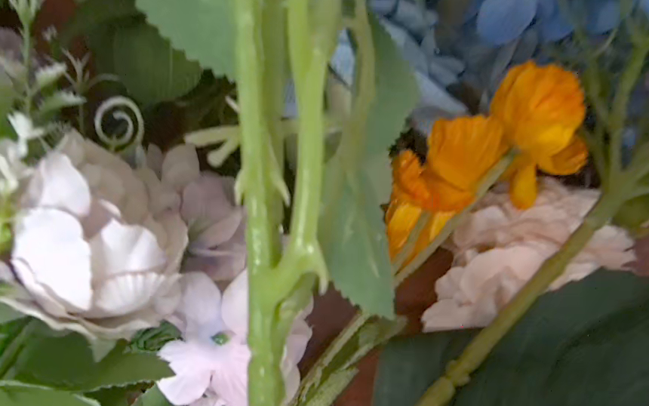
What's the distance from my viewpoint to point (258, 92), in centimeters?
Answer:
I'd say 8.1 centimeters.
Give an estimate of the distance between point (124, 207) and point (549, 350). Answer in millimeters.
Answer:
The distance is about 151 millimeters.
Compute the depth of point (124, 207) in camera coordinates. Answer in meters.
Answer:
0.129 meters or so.
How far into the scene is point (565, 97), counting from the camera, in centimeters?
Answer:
Looks like 18.6 centimeters.
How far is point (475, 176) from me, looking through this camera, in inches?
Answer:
I'd estimate 8.0 inches.
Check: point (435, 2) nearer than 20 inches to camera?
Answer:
yes
